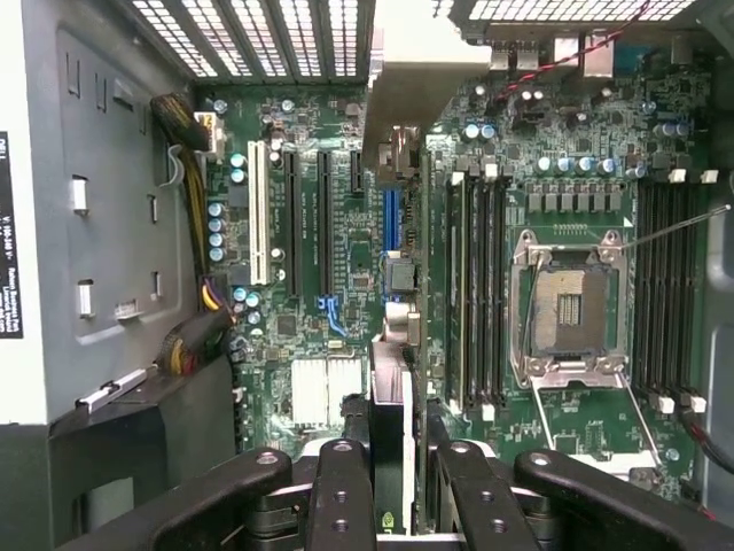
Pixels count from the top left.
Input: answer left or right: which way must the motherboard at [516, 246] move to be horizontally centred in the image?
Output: Left
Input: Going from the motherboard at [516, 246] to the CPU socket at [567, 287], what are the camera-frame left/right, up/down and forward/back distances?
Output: 3.3 centimetres to the right, 2.6 centimetres down, 0.1 centimetres forward
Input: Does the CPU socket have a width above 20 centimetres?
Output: No
